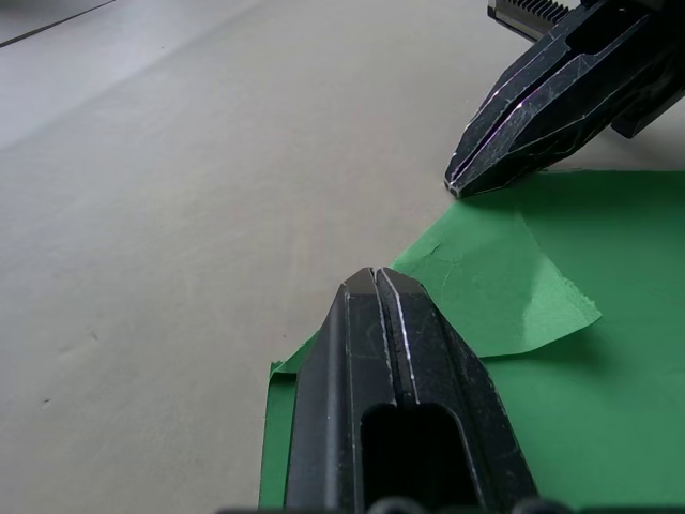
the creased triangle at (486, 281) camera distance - 4.2 in
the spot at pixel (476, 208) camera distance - 4.8 in
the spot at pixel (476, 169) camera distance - 4.6 in
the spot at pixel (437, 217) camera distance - 4.7 in
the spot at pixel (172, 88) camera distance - 6.1 in
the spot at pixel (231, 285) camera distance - 4.0 in
